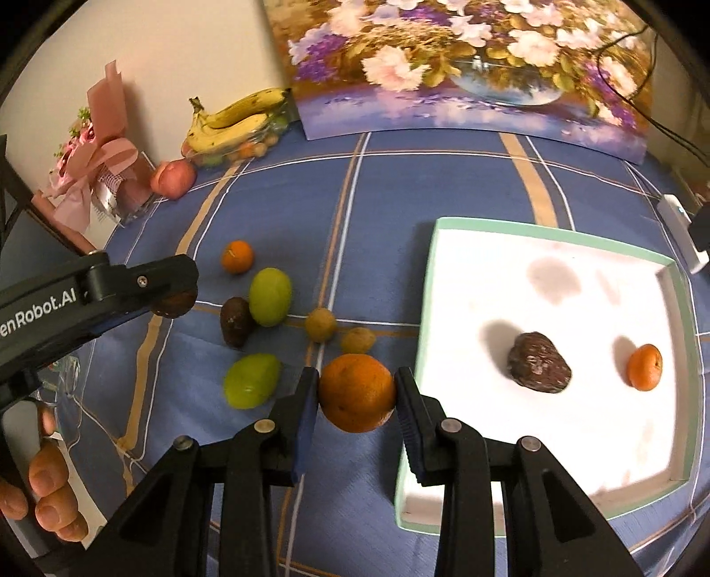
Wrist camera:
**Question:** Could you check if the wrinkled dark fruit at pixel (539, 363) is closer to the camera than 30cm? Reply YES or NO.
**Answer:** YES.

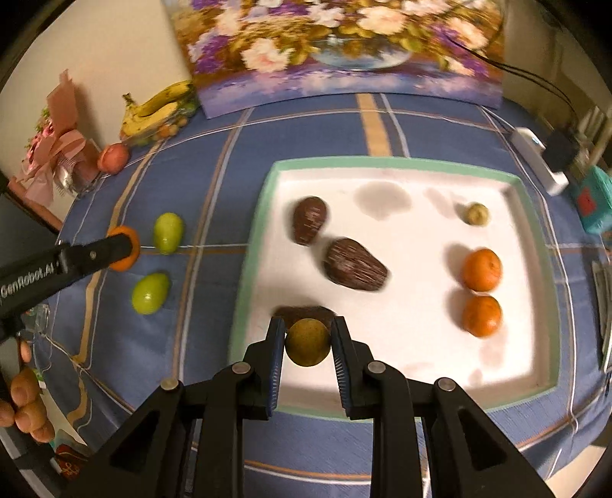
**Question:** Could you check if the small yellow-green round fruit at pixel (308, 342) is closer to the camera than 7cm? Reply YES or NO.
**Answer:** NO.

